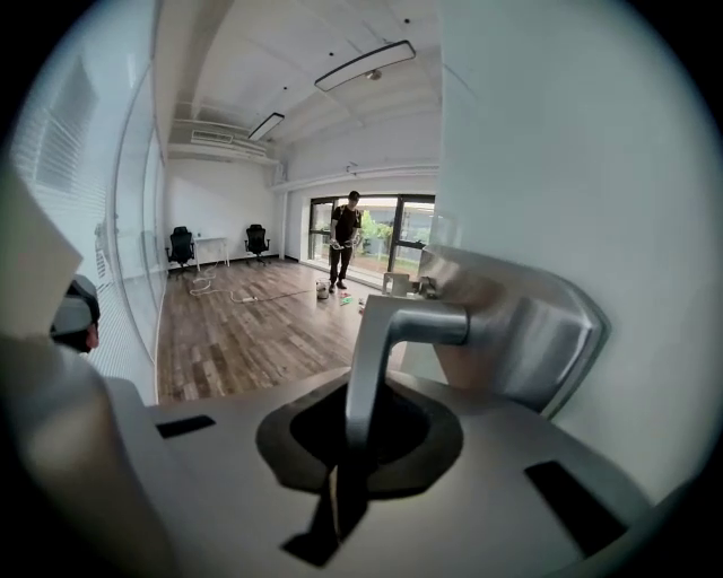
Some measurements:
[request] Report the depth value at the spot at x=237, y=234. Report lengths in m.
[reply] Around 4.10 metres
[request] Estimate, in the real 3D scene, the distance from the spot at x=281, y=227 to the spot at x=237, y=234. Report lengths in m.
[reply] Around 1.33 metres
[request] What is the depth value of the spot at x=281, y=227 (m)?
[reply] Around 4.84 metres
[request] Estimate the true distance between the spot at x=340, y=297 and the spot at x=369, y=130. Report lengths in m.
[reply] Around 3.21 metres
